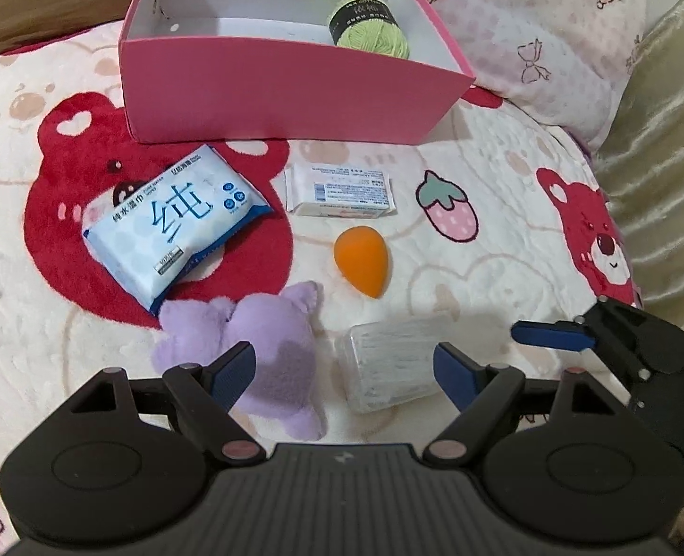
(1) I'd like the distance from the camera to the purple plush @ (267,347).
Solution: That's 8 inches.
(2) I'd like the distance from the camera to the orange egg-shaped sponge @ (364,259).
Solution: That's 10 inches.
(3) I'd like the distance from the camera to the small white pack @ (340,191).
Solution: That's 11 inches.
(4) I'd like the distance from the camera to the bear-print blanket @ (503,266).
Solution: That's 13 inches.
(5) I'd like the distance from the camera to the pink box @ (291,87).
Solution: That's 9 inches.
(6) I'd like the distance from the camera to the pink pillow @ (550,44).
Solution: That's 14 inches.
